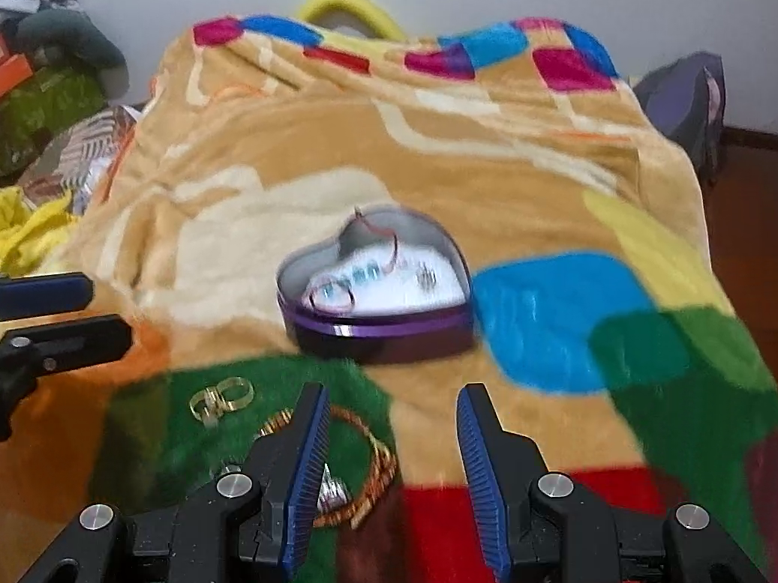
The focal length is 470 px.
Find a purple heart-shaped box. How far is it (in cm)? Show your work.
Position in the image: (425, 334)
Edges: (278, 292), (470, 278)
Size in pixels = sqrt((470 - 278)^2 + (292 - 278)^2) = 193 px
True size: about 9.6 cm
Depth = focal length * true size / size in pixels = 470 * 9.6 / 193 = 23.4 cm
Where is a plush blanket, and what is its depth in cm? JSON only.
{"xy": [612, 351], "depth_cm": 21.3}
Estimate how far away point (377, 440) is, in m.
0.193
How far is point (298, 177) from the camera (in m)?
0.355
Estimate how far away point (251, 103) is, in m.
0.552
